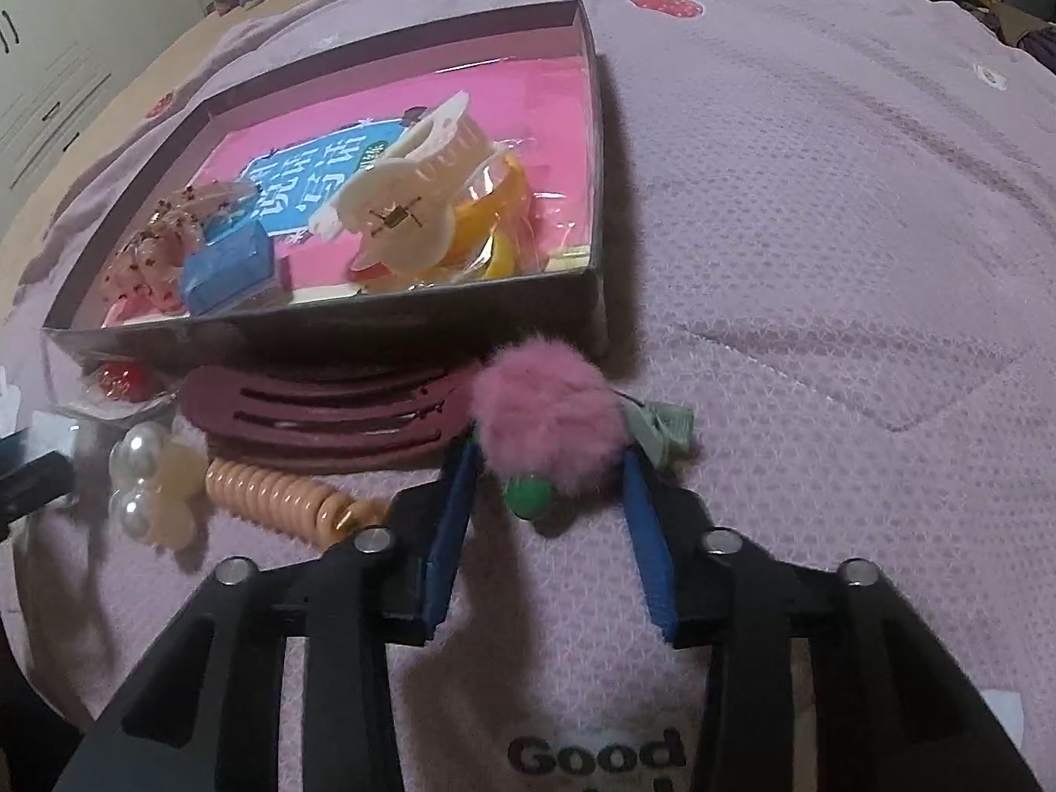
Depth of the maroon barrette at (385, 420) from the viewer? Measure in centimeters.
It's 12.9 centimeters away.
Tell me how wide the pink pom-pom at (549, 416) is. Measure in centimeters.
My estimate is 3.4 centimeters.
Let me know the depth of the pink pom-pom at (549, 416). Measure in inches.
The camera is 4.2 inches from the pink pom-pom at (549, 416).
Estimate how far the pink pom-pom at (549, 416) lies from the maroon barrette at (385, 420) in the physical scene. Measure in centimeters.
roughly 5.2 centimeters
